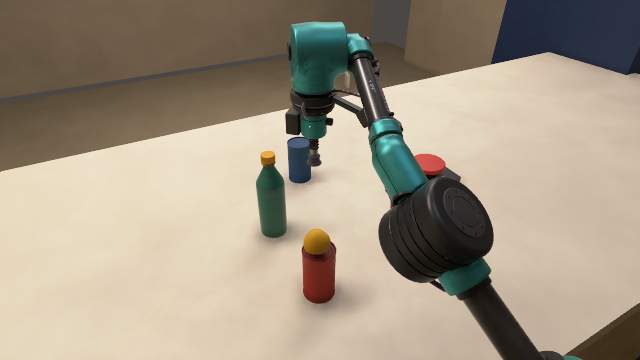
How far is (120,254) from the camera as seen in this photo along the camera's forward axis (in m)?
0.915

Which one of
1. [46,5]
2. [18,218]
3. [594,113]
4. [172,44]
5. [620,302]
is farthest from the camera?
[172,44]

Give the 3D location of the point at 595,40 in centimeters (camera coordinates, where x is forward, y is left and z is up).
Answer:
(198.3, -139.2, 70.5)

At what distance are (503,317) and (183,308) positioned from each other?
0.623 m

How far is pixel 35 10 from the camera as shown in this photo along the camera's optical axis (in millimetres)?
3703

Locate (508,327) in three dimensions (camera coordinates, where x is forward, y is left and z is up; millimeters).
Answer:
(384, -185, -144)

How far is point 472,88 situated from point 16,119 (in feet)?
12.635

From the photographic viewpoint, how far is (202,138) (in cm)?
137.4

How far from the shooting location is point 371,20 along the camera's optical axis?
5.502 metres

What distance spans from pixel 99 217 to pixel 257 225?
0.417m

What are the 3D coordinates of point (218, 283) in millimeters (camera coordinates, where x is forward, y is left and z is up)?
(845, 219, -223)

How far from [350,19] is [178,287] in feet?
16.918

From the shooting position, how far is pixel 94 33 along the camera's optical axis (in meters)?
4.019

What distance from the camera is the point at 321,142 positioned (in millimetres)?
1353

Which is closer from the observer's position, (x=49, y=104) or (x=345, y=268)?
(x=345, y=268)

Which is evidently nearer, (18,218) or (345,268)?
(345,268)

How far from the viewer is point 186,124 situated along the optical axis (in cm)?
346.0

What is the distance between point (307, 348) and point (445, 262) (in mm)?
431

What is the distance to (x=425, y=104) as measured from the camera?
1.616 metres

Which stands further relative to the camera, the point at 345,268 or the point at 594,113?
the point at 594,113

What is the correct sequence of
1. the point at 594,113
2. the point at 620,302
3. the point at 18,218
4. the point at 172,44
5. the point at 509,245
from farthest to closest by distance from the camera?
1. the point at 172,44
2. the point at 594,113
3. the point at 18,218
4. the point at 509,245
5. the point at 620,302

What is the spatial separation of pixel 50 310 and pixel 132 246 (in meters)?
0.204

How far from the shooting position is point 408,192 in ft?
1.367
